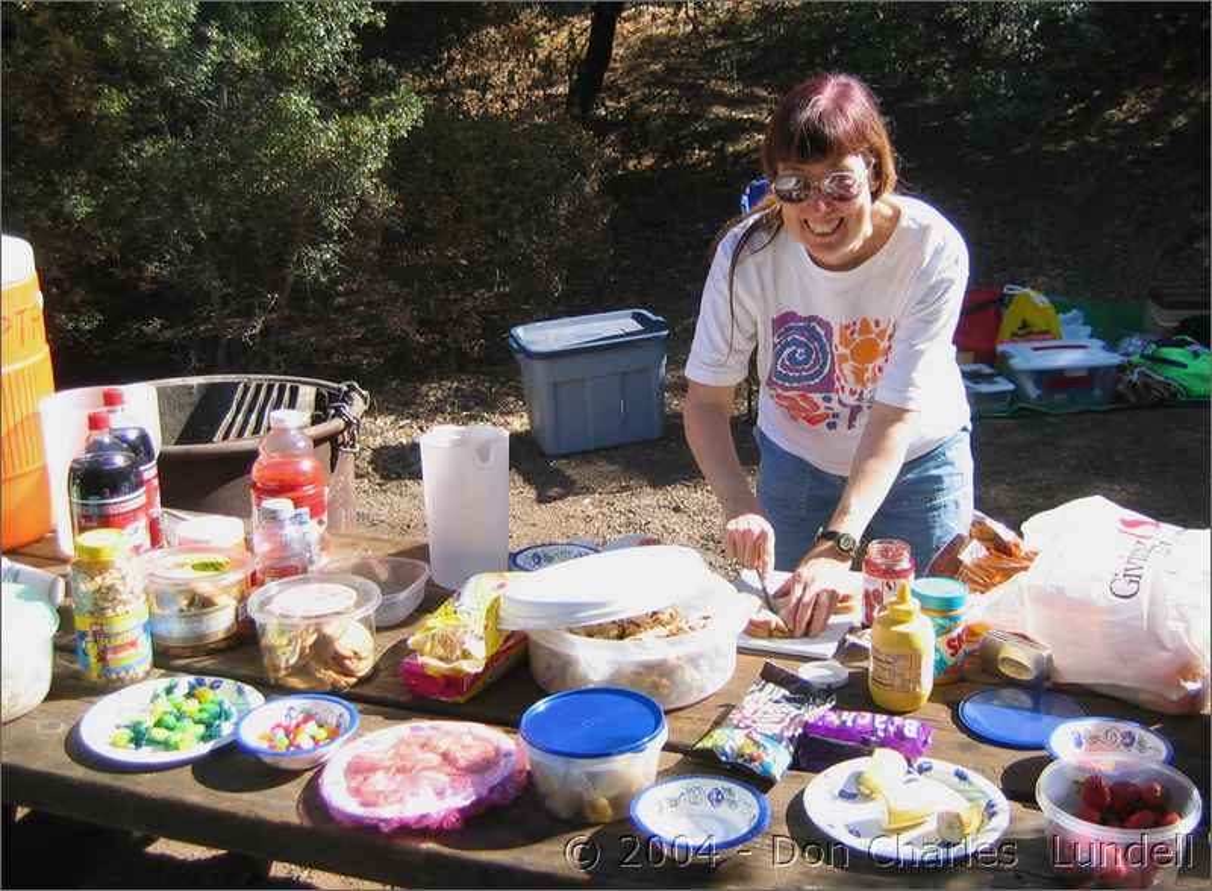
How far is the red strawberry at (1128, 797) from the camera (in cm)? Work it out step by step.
Edge pixels: (1124, 780), (1124, 819)
Physical size ~ 5.0 cm
Size in pixels = 819 - 780 = 39 px
Focal length ~ 1210 px
Depth = focal length * physical size / size in pixels = 1210 * 5.0 / 39 = 155.1 cm
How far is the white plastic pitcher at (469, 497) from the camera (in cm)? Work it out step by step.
Edge pixels: (456, 425), (455, 590)
Physical size ~ 31.4 cm
Size in pixels = sqrt((456 - 455)**2 + (590 - 425)**2) = 165 px
Depth = focal length * physical size / size in pixels = 1210 * 31.4 / 165 = 230.3 cm
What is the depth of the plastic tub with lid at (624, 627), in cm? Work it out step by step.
Edge pixels: (499, 617), (749, 617)
Physical size ~ 38.5 cm
Size in pixels = 749 - 499 = 250 px
Depth = focal length * physical size / size in pixels = 1210 * 38.5 / 250 = 186.3 cm
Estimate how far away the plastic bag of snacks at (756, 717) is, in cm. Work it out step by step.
Edge pixels: (796, 672), (730, 769)
Physical size ~ 16.8 cm
Size in pixels = sqrt((796 - 730)**2 + (769 - 672)**2) = 117 px
Depth = focal length * physical size / size in pixels = 1210 * 16.8 / 117 = 173.7 cm
